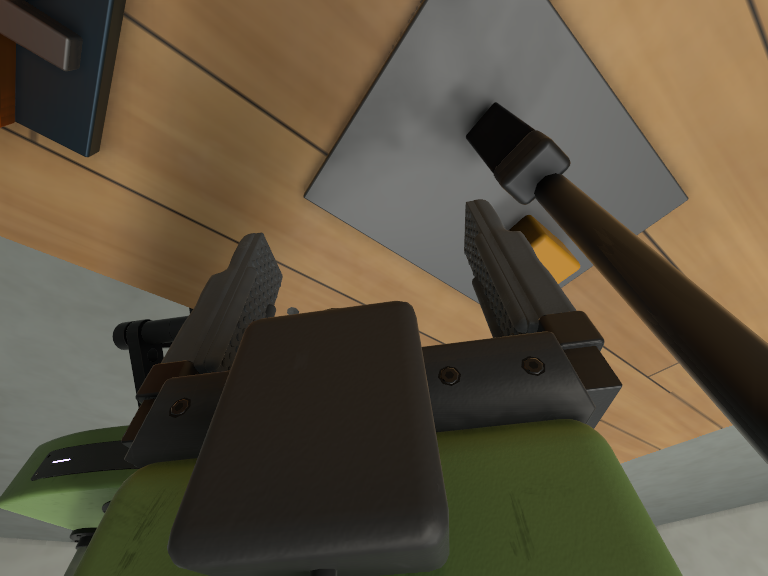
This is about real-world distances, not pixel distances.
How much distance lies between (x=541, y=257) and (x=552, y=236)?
1.04 inches

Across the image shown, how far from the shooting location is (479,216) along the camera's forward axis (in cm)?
13.3

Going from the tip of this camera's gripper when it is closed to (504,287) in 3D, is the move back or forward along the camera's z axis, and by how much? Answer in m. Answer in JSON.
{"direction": "back", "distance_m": 0.055}

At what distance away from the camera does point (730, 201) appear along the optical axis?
0.976 ft

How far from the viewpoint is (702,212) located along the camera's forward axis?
30.4cm

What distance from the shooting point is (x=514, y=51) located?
0.21 meters

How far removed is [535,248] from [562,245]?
0.134ft

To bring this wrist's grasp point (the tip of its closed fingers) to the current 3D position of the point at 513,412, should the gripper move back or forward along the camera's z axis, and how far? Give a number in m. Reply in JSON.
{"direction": "back", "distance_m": 0.096}

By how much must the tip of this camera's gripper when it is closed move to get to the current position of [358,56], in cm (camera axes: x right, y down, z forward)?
(-0.9, -13.1, 5.5)

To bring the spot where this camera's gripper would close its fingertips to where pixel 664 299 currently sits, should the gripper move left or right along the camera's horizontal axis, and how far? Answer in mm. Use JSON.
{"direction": "right", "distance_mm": 85}

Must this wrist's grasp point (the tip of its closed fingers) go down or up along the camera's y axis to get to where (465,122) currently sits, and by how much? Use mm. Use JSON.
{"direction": "up", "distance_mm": 99}

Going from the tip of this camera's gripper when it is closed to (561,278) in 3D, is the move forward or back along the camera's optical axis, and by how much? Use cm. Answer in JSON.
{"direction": "forward", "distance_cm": 13.4}

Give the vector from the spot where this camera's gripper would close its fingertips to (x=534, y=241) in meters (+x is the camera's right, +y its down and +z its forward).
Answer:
(0.134, -0.016, 0.109)

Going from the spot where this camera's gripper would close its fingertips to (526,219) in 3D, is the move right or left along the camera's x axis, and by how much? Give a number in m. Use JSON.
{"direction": "right", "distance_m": 0.136}

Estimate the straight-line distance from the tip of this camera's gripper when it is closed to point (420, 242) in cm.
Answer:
15.3

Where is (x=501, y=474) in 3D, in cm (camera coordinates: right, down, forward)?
(1.9, 3.1, 5.3)

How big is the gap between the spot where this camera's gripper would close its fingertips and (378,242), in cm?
14.5

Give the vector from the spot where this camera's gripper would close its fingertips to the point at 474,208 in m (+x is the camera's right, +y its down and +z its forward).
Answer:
(0.048, -0.012, -0.018)

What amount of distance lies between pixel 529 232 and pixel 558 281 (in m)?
0.06

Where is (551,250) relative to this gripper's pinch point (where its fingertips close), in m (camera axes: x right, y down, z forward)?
(0.150, -0.009, 0.113)
